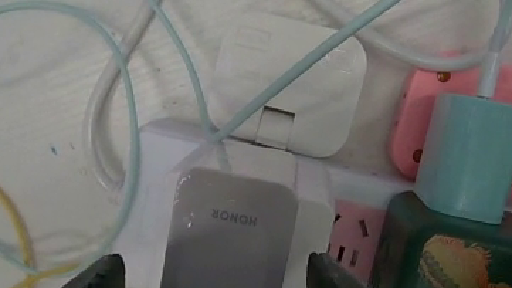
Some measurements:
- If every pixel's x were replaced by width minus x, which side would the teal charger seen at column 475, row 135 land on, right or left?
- Left.
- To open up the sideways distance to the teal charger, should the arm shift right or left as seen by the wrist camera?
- Left.
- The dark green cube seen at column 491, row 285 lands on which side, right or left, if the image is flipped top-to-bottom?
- Right.
